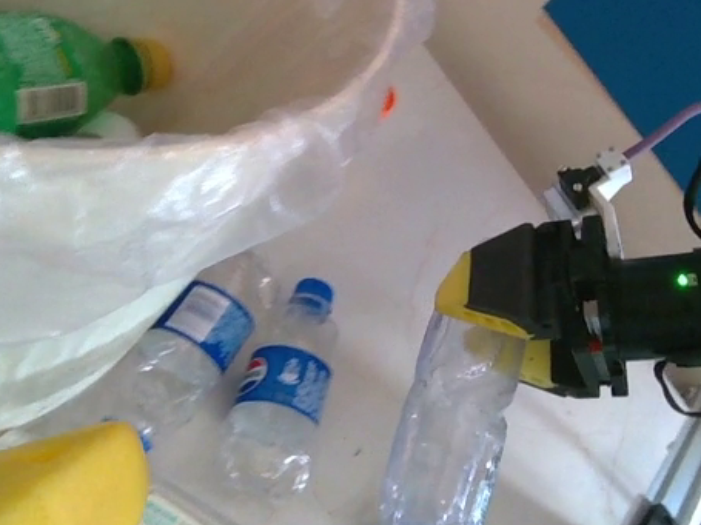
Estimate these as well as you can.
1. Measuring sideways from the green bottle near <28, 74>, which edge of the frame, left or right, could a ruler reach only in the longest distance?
right
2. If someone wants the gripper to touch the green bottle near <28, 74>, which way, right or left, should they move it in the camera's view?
left
